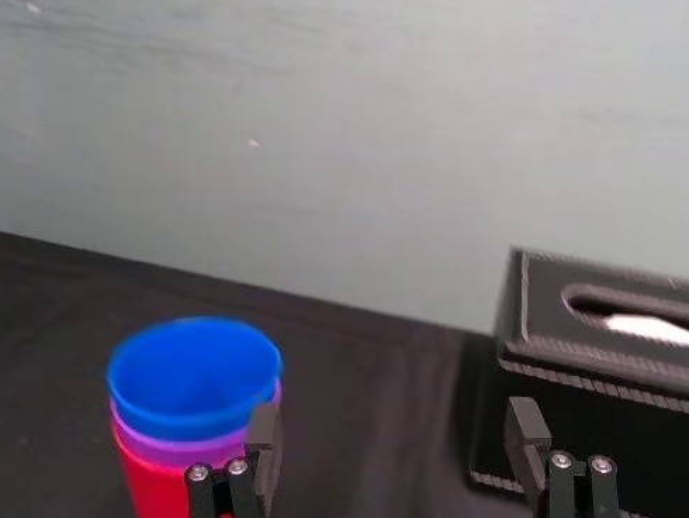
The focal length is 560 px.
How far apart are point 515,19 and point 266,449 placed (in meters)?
0.59

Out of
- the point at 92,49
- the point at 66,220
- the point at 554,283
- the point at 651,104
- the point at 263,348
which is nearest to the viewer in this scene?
the point at 263,348

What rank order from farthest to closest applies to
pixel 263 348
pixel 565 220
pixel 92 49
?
pixel 92 49, pixel 565 220, pixel 263 348

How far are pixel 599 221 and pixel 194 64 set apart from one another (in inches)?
21.73

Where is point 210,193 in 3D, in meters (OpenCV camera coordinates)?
(-0.189, -0.093, 0.784)

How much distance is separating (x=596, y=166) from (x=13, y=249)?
0.63 meters

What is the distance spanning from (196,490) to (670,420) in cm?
21.4

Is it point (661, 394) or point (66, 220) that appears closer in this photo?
point (661, 394)

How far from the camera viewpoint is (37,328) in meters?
0.40

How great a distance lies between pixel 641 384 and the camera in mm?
247

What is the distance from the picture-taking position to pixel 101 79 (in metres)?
0.75

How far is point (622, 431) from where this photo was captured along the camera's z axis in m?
0.26

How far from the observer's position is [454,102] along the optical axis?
65.9cm

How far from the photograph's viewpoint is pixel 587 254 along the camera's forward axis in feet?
2.28

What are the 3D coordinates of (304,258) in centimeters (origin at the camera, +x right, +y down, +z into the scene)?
(-5.7, -0.1, 79.1)

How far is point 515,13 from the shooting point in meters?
0.61

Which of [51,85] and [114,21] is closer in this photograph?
[114,21]

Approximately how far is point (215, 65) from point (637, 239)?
576 mm

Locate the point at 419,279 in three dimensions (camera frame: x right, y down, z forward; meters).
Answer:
(0.104, 0.028, 0.763)

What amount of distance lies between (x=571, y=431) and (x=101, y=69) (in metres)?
0.73

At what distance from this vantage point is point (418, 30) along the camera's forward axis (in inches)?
25.08

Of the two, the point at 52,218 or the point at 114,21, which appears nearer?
the point at 114,21

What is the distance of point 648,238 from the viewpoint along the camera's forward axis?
0.67m
